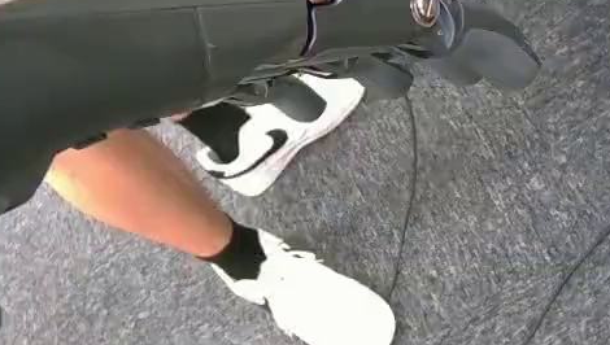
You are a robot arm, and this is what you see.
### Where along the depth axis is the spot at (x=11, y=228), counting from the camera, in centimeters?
The depth is 127.1 cm.

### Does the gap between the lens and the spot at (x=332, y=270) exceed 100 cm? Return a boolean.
false

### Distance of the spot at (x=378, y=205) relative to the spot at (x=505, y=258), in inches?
Looks like 7.6 in.

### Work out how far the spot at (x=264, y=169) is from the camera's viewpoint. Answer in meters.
Its depth is about 0.875 m.

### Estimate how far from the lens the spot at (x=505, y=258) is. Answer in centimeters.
I'd say 63.0 cm.

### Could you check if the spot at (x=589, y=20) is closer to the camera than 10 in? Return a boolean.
false

